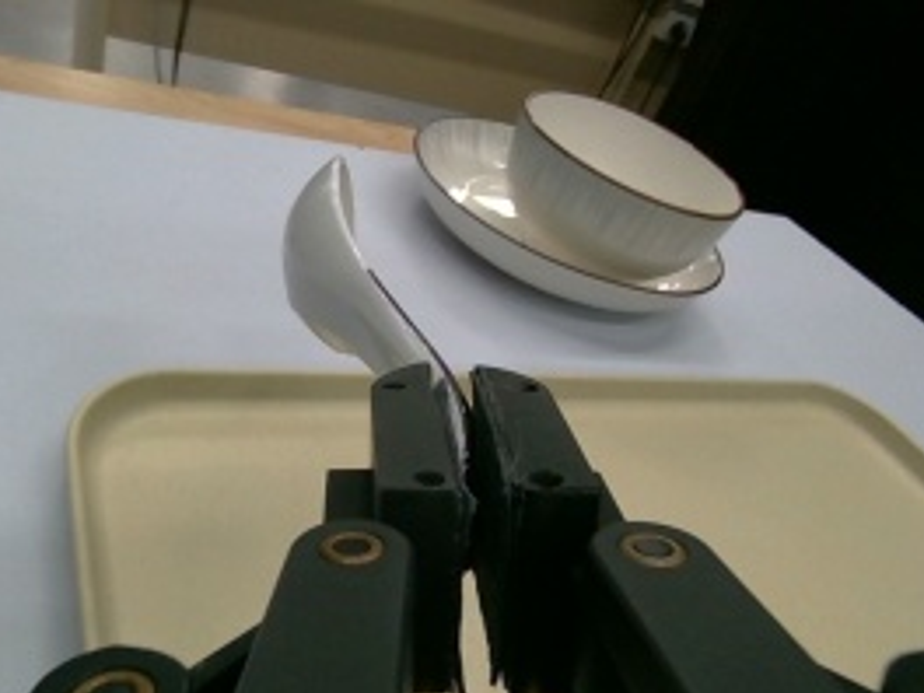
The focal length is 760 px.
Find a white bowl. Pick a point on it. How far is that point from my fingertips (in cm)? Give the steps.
Where the fingertips would meet: at (442, 470), depth ≈ 11.4 cm
White bowl: at (628, 194), depth ≈ 32.6 cm
Forward = object depth - fingertip depth = 32.6 - 11.4 = 21.2 cm
Right of the fingertips ≈ 9.8 cm
Down from the fingertips ≈ -10.5 cm
Distance = sqrt(forward^2 + right^2 + down^2) = sqrt(21.2^2 + 9.8^2 + (-10.5)^2) = 25.6 cm
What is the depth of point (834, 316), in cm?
49.8
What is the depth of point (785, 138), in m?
1.262
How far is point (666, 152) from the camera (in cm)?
40.5
